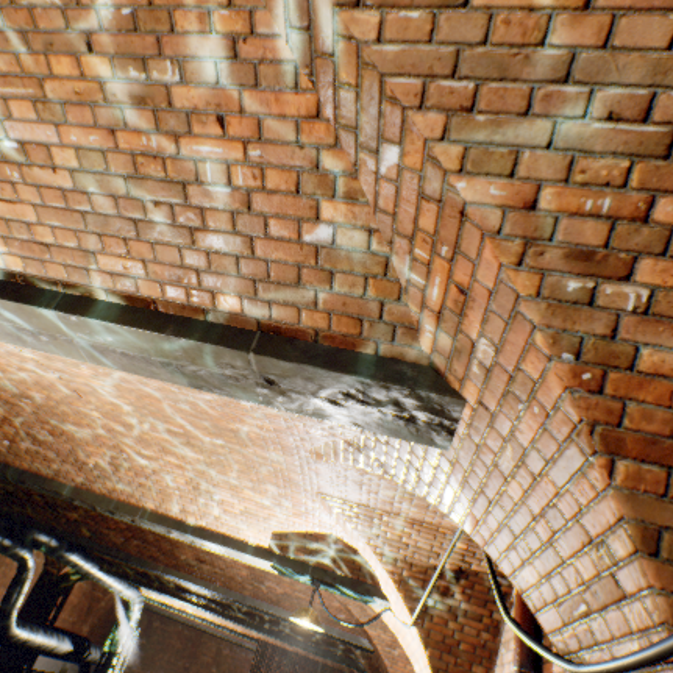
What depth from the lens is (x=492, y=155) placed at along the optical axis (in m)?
1.63

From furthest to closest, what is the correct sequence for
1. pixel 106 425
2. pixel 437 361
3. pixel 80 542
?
1. pixel 80 542
2. pixel 106 425
3. pixel 437 361

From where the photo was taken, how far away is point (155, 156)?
210 centimetres

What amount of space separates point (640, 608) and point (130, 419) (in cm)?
474

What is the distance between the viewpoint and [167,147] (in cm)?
205

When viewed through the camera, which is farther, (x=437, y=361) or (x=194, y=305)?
(x=194, y=305)

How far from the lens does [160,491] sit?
6.57 m

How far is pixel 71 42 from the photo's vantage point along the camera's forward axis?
182cm

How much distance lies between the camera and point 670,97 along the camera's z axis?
147cm

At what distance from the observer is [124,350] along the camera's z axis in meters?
2.90

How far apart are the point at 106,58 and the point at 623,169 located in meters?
1.89

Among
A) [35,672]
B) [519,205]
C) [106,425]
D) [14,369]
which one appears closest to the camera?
[519,205]

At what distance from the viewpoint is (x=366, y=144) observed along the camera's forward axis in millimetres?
1820

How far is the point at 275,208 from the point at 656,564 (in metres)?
1.82

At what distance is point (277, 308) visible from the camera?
2500 millimetres

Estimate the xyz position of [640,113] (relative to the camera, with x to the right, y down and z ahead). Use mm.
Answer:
(858, -644, 1504)

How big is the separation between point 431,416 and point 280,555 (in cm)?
497

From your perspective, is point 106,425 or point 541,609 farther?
point 106,425

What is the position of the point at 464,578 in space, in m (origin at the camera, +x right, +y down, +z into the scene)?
(1.28, 2.48, 5.54)

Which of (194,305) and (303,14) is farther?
(194,305)

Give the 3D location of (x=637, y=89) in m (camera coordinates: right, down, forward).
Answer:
(0.84, -0.70, 1.48)

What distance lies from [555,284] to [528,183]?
0.34 metres

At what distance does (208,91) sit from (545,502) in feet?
6.98
